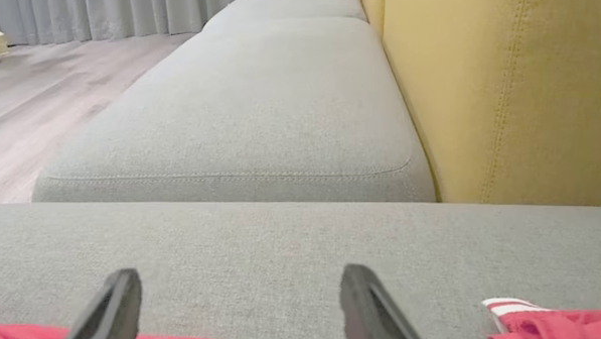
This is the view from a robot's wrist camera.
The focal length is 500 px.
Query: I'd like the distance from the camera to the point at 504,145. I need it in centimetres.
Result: It's about 56.8cm away.
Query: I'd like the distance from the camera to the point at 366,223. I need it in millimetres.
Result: 433mm from the camera.
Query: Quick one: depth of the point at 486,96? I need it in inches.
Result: Its depth is about 22.6in.
